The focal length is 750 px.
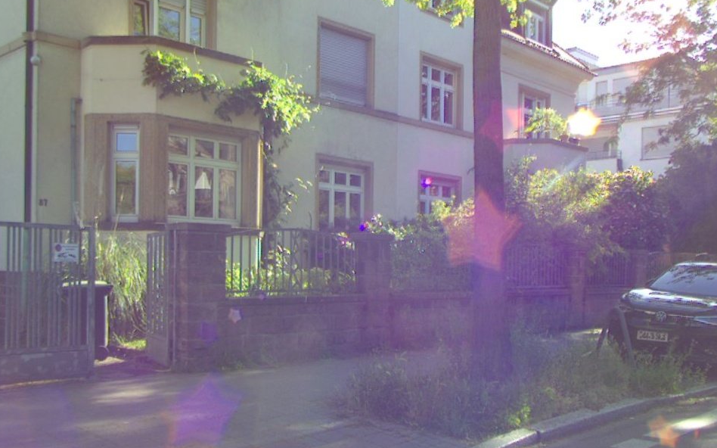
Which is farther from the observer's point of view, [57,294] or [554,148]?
[554,148]

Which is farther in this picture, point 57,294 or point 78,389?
point 57,294

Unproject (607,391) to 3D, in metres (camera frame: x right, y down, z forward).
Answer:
(2.71, 1.78, 8.44)

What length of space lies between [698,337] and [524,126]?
16858mm

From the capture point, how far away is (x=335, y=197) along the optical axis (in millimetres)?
21288

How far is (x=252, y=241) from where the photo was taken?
14604 millimetres

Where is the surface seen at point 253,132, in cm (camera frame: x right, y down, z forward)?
(-210, -175, 1481)

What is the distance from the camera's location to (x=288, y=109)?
15.3 meters

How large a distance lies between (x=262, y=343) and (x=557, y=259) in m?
8.68

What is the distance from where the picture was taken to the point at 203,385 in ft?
26.0

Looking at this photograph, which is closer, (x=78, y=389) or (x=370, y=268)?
(x=78, y=389)

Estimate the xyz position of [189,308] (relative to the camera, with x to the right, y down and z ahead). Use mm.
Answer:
(-2084, 992, 9050)

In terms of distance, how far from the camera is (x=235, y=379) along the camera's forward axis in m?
8.38

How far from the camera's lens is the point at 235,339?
9558 mm

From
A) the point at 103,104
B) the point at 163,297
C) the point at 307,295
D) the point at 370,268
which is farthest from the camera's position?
the point at 103,104

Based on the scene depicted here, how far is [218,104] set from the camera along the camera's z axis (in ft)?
46.3

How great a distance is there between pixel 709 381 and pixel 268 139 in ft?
31.3

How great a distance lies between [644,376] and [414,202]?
11727 millimetres

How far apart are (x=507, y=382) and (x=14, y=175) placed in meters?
9.80

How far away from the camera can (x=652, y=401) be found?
8.67 m

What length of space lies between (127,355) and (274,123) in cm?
643

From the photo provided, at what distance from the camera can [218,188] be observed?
17.8 meters

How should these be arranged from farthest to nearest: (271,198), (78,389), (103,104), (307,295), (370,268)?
1. (271,198)
2. (103,104)
3. (370,268)
4. (307,295)
5. (78,389)
